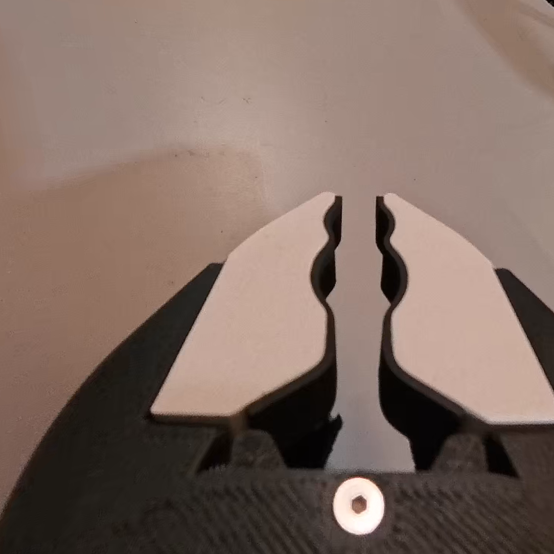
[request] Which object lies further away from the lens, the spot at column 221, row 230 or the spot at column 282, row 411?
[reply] The spot at column 221, row 230.
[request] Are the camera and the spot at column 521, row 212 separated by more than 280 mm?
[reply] Nope.
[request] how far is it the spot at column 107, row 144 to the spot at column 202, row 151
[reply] About 43 mm.
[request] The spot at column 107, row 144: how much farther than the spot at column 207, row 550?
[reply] About 160 mm.
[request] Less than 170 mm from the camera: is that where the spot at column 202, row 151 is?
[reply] Nope.
